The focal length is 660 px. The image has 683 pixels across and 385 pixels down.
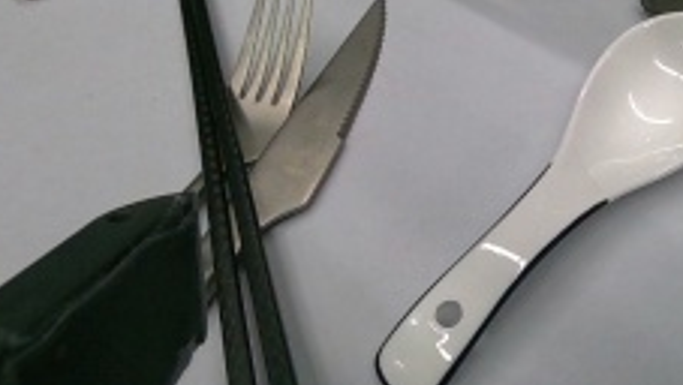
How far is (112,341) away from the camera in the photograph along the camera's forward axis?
0.230ft

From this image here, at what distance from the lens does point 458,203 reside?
175mm

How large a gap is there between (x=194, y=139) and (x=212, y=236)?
4.4 cm

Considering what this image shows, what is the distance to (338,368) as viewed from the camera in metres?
0.153

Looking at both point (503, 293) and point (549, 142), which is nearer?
point (503, 293)

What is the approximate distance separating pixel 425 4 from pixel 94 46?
0.389 feet

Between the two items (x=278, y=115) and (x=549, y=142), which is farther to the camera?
(x=278, y=115)

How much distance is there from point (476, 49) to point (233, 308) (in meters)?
0.114

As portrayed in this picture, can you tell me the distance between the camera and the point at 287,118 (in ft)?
0.666

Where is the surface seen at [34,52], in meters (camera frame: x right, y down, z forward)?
(-0.107, -0.050, 0.249)

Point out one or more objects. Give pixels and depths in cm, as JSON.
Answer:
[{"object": "white spoon", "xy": [654, 100], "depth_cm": 16.8}, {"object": "metal fork", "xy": [269, 43], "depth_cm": 21.0}]

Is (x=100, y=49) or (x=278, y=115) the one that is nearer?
(x=278, y=115)

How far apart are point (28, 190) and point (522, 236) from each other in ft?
0.469

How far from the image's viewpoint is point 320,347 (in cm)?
15.7

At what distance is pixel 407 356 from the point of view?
5.81 inches

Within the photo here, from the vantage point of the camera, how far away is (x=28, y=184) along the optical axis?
0.208 meters

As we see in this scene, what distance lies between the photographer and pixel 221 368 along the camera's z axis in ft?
0.521

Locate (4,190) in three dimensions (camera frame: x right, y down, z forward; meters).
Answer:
(-0.096, -0.001, 0.208)
